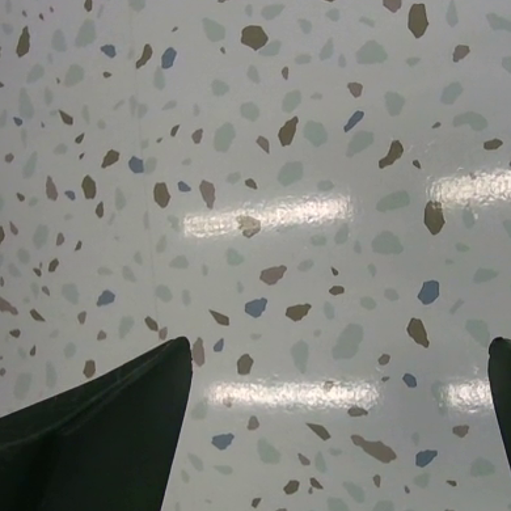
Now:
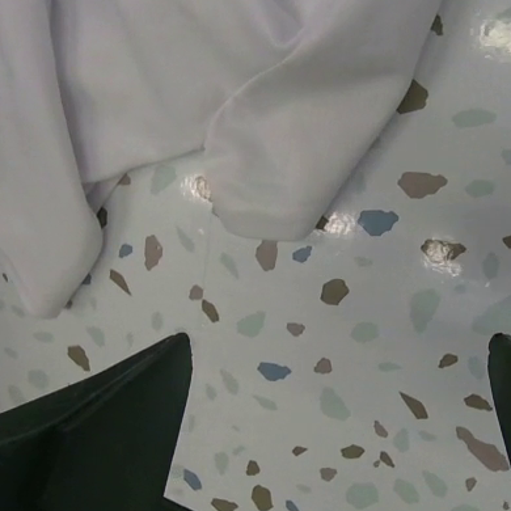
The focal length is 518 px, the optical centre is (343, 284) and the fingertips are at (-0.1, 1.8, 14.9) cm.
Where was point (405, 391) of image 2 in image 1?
[309, 420]
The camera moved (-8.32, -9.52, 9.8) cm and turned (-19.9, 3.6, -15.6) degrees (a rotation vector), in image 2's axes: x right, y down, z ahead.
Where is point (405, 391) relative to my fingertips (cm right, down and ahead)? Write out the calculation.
Same point in image 1: (309, 420)
Lens distortion: small
Without the rotation = (309, 420) rotated by (19.9, -3.6, 15.6) degrees = (267, 221)
Disparity in y = 221 - 391 = -170 px
Pixels from centre = 221 - 284 = -63 px
Depth = (focal length * move down - pixels from centre * move ahead) / disparity = (518 * (-9.52) - (-63) * 9.8) / (-170) = (-4931.36 - (-617.4)) / (-170) = -4313.96 / (-170) = 25.4 cm
Right of the camera = (x - centre x) * depth / focal length = (405 - 343) * 25.4 / 518 = 3.0 cm
Down from the camera = (y - centre y) * depth / focal length = (391 - 284) * 25.4 / 518 = 5.2 cm
Offset = (right, down, depth) - fingertips = (3.0, 5.2, 25.4) - (-0.1, 1.8, 14.9) = (3.1, 3.4, 10.5) cm
Between the fingers? no
